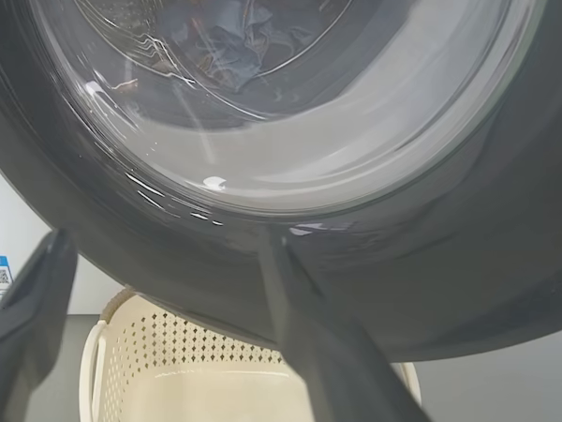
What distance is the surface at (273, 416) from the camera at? It's about 54.4 cm away.
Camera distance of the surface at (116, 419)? I'd say 45.8 cm.
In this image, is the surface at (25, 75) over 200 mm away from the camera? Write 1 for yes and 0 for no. 1
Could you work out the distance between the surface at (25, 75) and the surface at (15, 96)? ~1.8 cm
